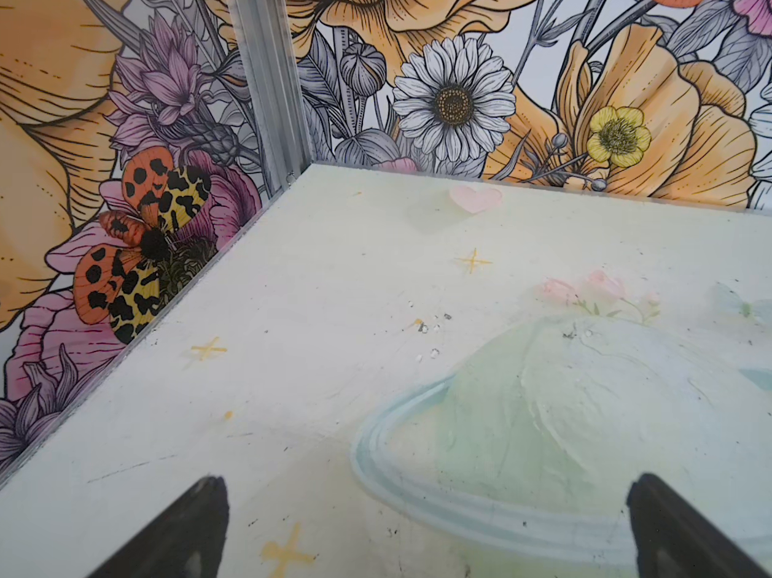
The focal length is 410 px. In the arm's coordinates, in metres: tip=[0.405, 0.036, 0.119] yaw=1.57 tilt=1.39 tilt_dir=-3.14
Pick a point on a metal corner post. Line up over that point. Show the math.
Metal corner post: at (254, 15)
Going straight down, the gripper lands: below the picture
Offset right in the picture ~ -0.164 m
Offset up in the picture ~ 0.416 m
Picture right, in the arm's axes = (cos(yaw), sin(yaw)) = (cos(1.57), sin(1.57)) = (0.001, 1.000)
Picture up, in the arm's axes = (-sin(yaw), cos(yaw)) = (-1.000, 0.001)
Move = offset right * picture right + offset up * picture up = -0.164 * (0.001, 1.000) + 0.416 * (-1.000, 0.001) = (-0.416, -0.164) m
New position = tip + move = (0.405, 0.036) + (-0.416, -0.164) = (-0.011, -0.128) m
Length of the move = sqrt((-0.416)**2 + (-0.164)**2) = 0.447 m
Lined up already (within 0.02 m)? 0.447 >= 0.02, so no
